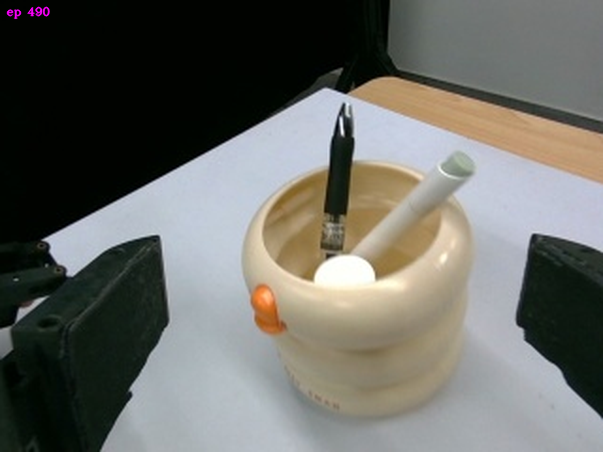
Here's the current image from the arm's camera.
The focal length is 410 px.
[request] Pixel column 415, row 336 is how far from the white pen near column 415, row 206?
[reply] 5.1 cm.
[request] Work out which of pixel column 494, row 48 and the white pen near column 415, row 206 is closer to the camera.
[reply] The white pen near column 415, row 206.
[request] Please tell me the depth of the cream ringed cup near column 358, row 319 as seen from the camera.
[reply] 14.8 cm.
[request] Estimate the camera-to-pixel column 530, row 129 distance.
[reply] 39.8 cm.
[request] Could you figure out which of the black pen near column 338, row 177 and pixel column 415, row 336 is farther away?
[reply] The black pen near column 338, row 177.
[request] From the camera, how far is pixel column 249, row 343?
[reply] 25.9 cm.
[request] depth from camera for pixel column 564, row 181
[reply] 30.7 cm.
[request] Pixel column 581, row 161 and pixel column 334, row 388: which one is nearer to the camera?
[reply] Pixel column 334, row 388.
